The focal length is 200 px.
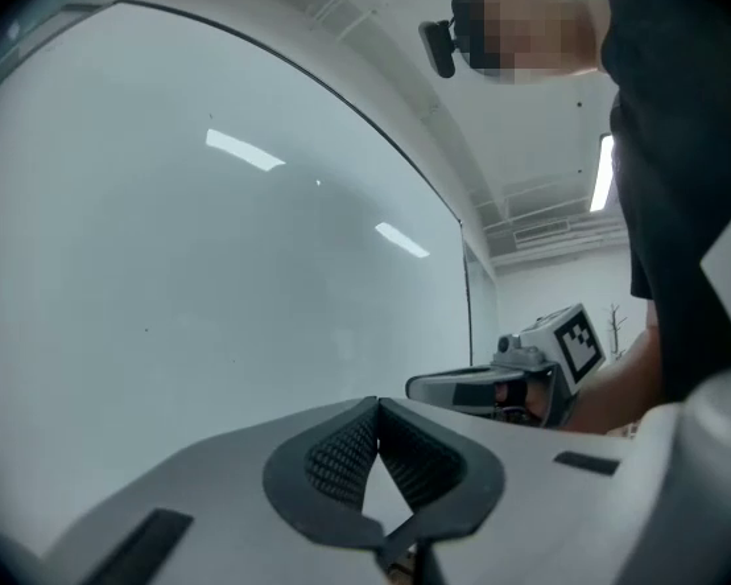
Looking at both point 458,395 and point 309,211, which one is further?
point 309,211

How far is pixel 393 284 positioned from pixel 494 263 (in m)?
3.710

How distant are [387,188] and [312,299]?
311 mm

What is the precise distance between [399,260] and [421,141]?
1946 millimetres

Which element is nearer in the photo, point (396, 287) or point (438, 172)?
point (396, 287)

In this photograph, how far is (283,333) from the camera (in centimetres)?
21.9

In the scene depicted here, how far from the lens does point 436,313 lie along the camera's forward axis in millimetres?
484

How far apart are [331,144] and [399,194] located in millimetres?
195

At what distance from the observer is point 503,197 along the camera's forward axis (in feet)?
8.161

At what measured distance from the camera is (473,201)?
9.014ft

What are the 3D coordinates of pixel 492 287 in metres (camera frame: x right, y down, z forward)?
(2.176, -0.103, 3.037)

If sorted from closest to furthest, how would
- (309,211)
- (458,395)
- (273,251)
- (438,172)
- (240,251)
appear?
(458,395)
(240,251)
(273,251)
(309,211)
(438,172)

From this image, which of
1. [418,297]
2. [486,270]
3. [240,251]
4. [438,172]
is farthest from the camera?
[486,270]

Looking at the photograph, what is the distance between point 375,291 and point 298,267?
0.141 meters

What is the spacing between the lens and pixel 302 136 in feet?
0.891

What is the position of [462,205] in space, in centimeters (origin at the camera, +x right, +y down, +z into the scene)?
(123.7, -113.8, 229.3)

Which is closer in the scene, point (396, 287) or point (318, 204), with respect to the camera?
point (318, 204)

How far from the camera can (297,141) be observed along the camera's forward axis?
0.866ft

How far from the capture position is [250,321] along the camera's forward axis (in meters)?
0.195

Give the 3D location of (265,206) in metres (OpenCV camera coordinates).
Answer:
(-0.123, -0.106, 0.223)

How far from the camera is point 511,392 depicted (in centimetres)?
14.5

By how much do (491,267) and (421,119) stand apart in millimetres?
2654

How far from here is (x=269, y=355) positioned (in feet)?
0.666
